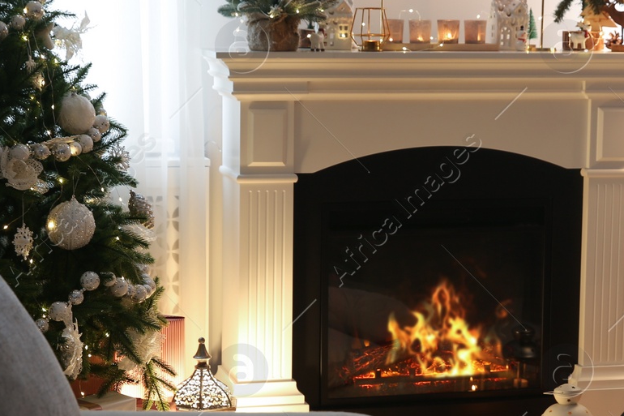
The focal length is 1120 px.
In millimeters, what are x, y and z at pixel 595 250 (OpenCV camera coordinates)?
(795, 119, 3089)

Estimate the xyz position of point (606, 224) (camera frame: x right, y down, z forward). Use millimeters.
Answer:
(826, 46, 3083)

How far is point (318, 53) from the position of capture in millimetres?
2843

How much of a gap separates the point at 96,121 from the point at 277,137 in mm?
523

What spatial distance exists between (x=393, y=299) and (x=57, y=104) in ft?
3.53

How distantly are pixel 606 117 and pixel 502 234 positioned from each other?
1.42 feet

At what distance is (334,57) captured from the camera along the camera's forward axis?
9.35ft

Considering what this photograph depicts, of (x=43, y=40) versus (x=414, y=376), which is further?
(x=414, y=376)

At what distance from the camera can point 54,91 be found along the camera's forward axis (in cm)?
252

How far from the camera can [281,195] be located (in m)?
2.92

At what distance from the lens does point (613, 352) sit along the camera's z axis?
10.3 feet

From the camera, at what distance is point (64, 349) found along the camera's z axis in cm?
247

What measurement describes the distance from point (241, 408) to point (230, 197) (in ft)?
1.85

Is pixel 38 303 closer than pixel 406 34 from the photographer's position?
Yes

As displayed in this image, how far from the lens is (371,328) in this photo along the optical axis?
3.08m

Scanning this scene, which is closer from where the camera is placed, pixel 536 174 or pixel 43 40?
pixel 43 40

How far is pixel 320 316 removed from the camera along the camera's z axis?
3.00 m

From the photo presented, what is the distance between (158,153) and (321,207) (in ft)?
1.65

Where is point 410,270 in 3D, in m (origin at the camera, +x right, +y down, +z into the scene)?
(0.27, 0.17, 3.08)

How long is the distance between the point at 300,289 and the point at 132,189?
1.80ft

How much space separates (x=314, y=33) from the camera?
2906 millimetres
